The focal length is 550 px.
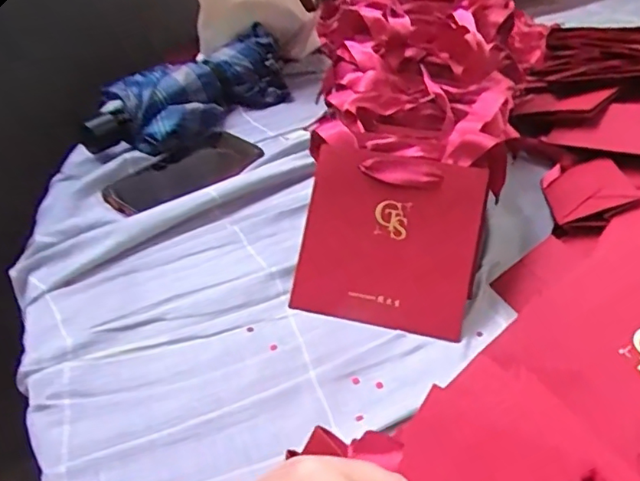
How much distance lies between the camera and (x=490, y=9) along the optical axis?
557 mm

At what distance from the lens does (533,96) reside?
26.17 inches

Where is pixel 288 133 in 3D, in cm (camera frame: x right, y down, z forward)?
(-3.8, -12.8, 66.0)

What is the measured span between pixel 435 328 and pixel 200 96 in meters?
0.386

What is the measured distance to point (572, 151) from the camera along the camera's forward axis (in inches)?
24.24

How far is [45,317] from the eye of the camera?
1.442 ft

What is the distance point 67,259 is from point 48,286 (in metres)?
0.028

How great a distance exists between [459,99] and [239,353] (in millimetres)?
299

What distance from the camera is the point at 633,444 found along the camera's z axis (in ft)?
1.014

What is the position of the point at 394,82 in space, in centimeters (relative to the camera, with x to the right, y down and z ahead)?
(6.8, -14.4, 50.0)

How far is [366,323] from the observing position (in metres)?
0.449

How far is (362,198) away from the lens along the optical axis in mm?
460

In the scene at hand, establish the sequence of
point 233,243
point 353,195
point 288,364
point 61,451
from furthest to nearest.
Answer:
point 233,243 → point 353,195 → point 288,364 → point 61,451

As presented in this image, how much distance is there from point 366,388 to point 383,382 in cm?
1.4

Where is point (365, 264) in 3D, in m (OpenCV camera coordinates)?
(0.038, 0.020, 0.457)

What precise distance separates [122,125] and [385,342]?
1.179ft

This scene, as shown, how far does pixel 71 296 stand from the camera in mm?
455

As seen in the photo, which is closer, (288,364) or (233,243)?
(288,364)

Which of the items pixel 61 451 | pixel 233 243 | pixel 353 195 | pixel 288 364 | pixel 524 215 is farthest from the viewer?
pixel 524 215

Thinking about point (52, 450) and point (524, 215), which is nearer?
point (52, 450)

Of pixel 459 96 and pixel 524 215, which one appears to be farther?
pixel 524 215

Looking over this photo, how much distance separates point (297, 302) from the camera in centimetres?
45.5

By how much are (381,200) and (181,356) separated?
0.202 m
